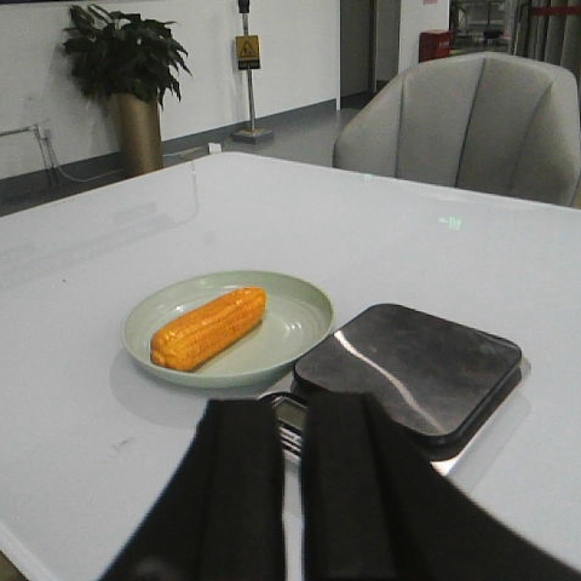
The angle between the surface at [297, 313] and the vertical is 80°.
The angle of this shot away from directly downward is 63°.
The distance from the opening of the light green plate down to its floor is 2.1 centimetres.
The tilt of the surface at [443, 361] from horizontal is 0°.
